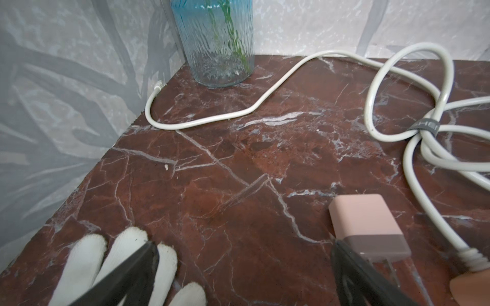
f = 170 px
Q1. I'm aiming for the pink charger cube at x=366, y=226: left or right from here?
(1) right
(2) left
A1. (1) right

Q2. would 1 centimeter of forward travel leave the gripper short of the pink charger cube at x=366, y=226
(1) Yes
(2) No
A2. (1) Yes

